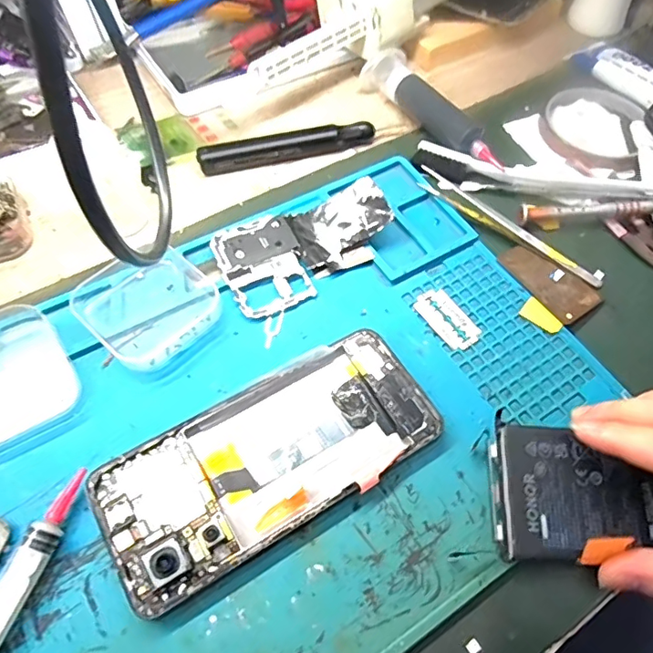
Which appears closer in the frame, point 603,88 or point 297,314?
point 297,314

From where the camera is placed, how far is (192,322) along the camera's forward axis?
11.49 inches

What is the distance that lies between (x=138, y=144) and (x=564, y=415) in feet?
1.075

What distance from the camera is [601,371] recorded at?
274 millimetres

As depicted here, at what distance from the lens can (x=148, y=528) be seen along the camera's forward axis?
0.232 meters

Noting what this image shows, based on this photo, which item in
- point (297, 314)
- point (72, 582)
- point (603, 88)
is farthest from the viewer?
point (603, 88)

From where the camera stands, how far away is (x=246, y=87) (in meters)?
0.411

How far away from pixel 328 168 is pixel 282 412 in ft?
0.619

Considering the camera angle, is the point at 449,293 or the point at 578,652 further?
the point at 578,652

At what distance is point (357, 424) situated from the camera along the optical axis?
0.259 m

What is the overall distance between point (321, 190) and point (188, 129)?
0.114 m

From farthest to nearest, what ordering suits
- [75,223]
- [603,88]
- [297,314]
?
[603,88], [75,223], [297,314]

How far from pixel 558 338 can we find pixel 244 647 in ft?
0.733

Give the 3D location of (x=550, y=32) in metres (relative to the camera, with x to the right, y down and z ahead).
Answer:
(0.194, -0.254, 0.439)

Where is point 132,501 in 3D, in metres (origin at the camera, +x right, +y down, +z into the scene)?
(-0.087, 0.080, 0.239)

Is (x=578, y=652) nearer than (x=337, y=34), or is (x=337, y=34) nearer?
(x=337, y=34)

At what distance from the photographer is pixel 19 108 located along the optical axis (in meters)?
0.392

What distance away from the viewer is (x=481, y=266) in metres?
0.317

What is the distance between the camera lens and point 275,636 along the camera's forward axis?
21.3 cm

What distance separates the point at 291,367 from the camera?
270 mm

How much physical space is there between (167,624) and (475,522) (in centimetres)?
14.2

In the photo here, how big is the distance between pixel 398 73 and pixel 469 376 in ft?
0.824

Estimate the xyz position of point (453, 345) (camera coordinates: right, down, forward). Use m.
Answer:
(0.073, 0.011, 0.286)
